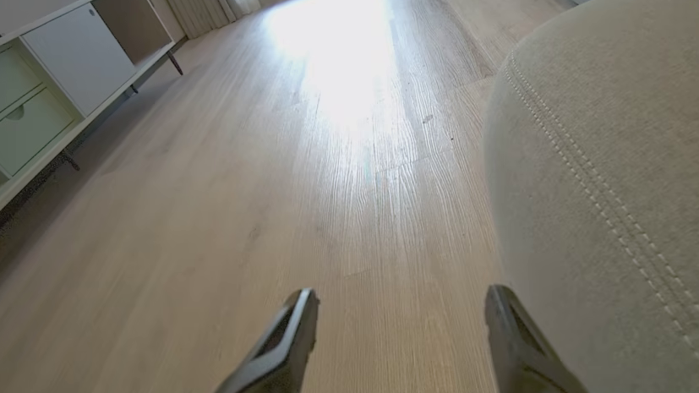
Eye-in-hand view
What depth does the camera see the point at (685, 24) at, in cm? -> 22.4
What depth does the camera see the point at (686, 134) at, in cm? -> 17.0
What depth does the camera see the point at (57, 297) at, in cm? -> 106.0
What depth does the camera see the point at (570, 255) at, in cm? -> 20.6
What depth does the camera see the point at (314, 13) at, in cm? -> 244.0
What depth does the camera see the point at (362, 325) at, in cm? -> 61.1
